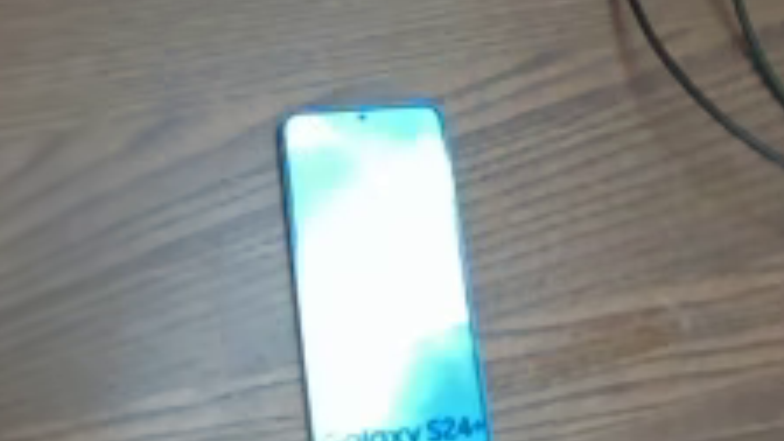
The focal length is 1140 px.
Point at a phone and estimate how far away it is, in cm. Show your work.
Position in the image: (376, 236)
Endpoints: (298, 297), (465, 279)
Apparent span = √((465 − 298)² + (297 − 279)²) = 168 px
Physical span ≈ 7.4 cm
Distance from the camera = focal length × physical span / apparent span = 1140 × 7.4 / 168 = 50.2 cm
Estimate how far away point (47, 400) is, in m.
0.464
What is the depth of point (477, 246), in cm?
51.5
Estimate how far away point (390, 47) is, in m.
0.537
